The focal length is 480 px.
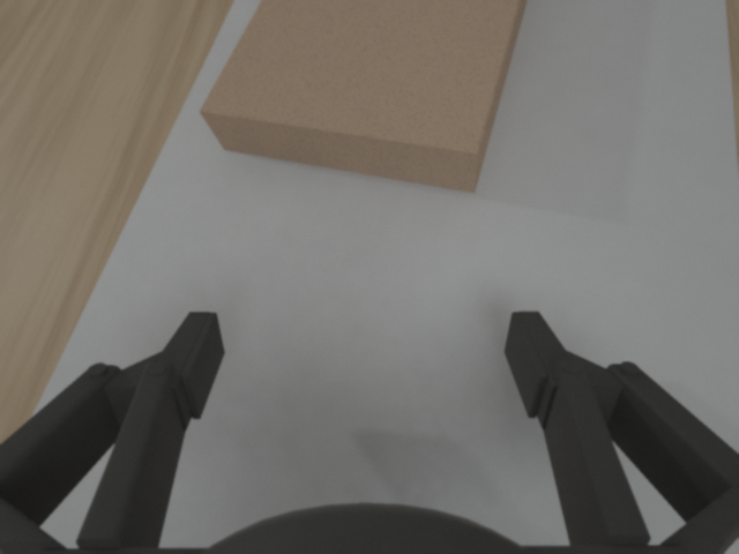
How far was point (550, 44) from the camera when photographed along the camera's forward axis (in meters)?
0.222

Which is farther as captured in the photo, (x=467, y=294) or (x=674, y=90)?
(x=674, y=90)

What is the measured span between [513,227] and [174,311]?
0.139m

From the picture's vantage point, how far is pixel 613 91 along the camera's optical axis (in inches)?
8.10

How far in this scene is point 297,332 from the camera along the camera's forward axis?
18.2cm

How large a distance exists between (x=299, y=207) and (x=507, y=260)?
89 mm

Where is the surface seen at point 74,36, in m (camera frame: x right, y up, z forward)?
(-0.174, 0.142, 0.282)

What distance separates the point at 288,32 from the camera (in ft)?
0.699

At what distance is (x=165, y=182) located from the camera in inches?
8.78

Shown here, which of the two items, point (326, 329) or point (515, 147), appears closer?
point (326, 329)

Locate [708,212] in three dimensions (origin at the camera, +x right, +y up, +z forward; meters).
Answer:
(0.125, 0.024, 0.177)

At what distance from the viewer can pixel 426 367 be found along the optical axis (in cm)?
16.9

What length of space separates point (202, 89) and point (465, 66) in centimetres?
13.7

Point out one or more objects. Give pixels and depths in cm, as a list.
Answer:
- box (370,85): 19.2 cm

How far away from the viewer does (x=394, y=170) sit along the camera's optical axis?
7.76 inches

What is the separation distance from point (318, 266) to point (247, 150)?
0.069 meters

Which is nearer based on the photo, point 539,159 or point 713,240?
point 713,240

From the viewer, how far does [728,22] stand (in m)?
0.213
